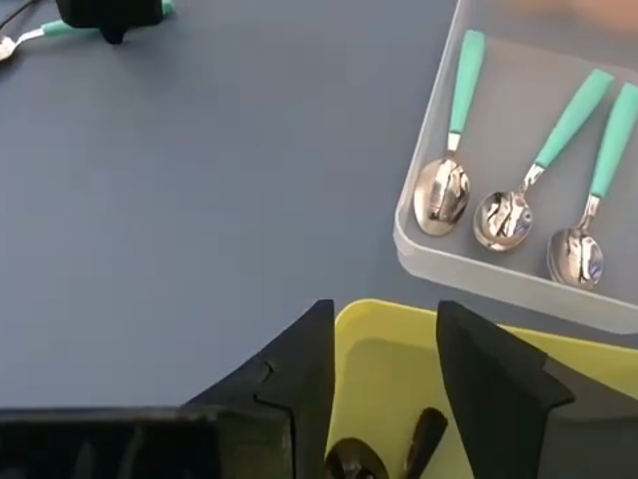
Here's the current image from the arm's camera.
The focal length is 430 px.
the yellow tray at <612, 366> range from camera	221 mm
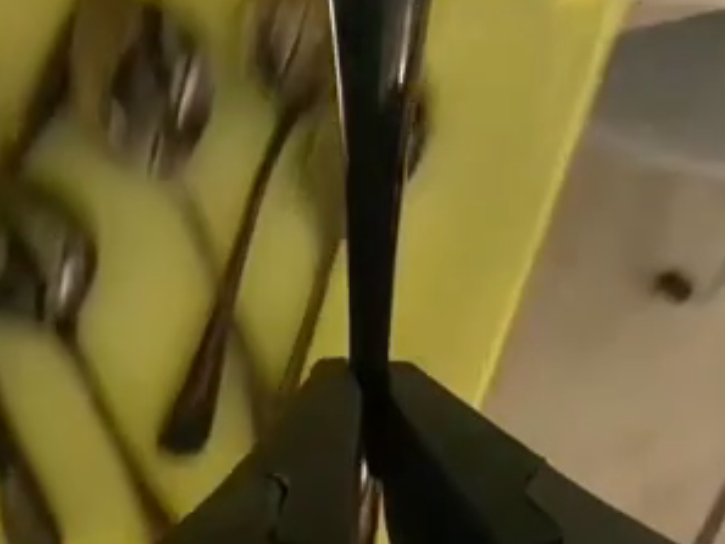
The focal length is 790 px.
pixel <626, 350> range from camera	1467 mm
